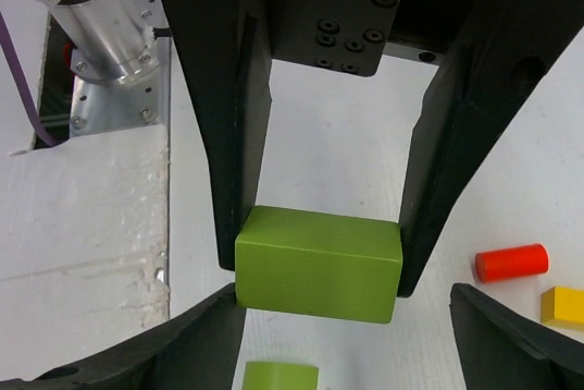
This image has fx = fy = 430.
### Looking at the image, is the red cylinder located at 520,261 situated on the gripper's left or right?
right

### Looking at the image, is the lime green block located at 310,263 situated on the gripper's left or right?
left

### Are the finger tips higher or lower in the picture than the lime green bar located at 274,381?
higher

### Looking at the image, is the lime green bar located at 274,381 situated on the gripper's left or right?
left

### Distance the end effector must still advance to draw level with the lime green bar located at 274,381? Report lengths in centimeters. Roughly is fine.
~3 centimeters

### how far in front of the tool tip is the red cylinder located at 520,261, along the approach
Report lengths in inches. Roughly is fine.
~4 inches

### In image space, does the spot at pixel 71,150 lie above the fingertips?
yes

